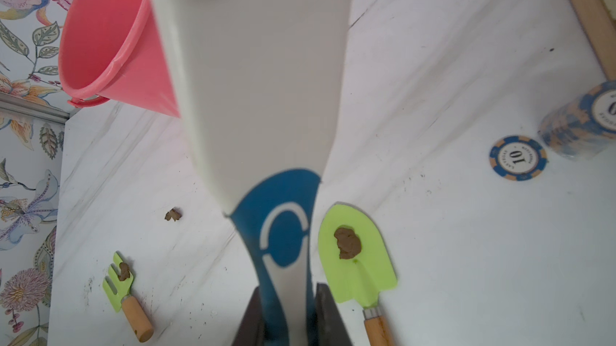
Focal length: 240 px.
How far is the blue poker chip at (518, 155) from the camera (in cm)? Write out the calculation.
Real size: about 4.0 cm
Endpoints: (518, 135), (518, 180)
Apparent size = 180 - 135 = 45 px
Depth = focal length * real size / apparent size = 240 * 4.0 / 45 = 21.3 cm
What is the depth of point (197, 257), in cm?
39.4
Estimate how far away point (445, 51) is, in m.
0.275
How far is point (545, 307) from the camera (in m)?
0.205
